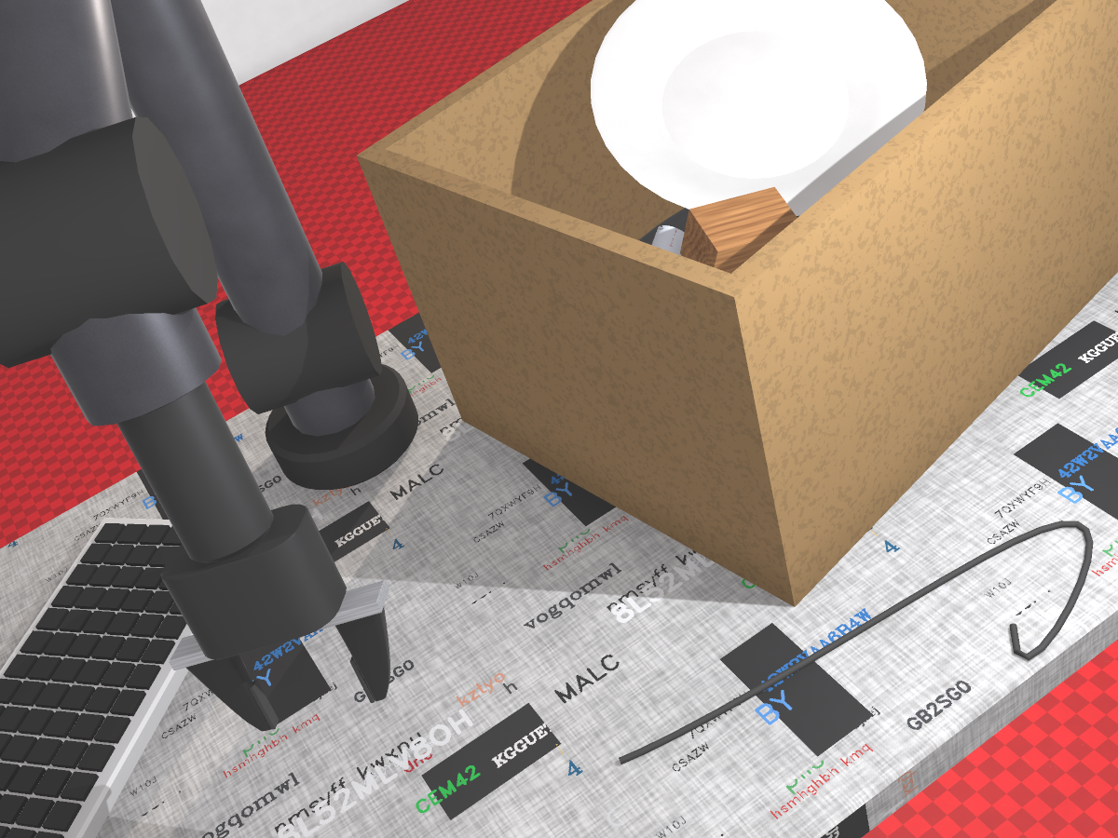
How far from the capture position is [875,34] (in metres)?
0.773

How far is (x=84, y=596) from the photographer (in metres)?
0.840

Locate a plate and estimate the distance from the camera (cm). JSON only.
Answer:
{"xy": [754, 94], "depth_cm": 77.8}

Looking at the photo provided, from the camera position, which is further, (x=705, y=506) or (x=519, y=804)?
(x=705, y=506)

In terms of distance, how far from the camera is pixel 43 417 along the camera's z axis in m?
2.743

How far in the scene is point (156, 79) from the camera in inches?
27.76

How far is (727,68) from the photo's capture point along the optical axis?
789mm

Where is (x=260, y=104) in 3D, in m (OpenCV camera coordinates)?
(-0.872, -0.918, 3.694)

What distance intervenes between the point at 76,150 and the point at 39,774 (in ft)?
1.339

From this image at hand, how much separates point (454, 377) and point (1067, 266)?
0.404 metres

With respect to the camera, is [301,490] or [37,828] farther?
[301,490]

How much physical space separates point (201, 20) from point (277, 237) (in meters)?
0.136

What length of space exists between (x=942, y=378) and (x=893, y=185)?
0.152m

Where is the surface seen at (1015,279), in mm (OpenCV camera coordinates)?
(272, -83, 753)

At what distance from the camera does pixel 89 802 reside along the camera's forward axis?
0.713 m

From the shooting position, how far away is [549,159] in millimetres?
856

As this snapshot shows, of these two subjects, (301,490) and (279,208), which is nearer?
(279,208)

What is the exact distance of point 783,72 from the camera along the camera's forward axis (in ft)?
2.569
